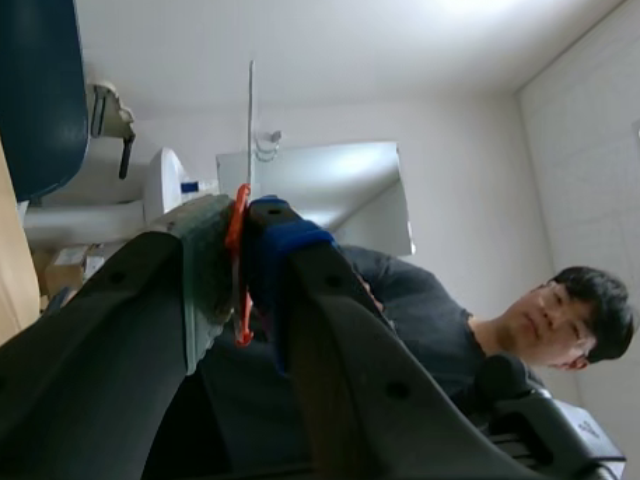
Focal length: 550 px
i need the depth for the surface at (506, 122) It's 109.9 inches away.
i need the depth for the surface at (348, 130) It's 108.1 inches away.
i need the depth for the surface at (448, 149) It's 108.8 inches away.
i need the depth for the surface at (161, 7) It's 70.3 inches away.
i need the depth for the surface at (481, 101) It's 110.1 inches away.
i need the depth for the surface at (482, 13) It's 80.1 inches away.
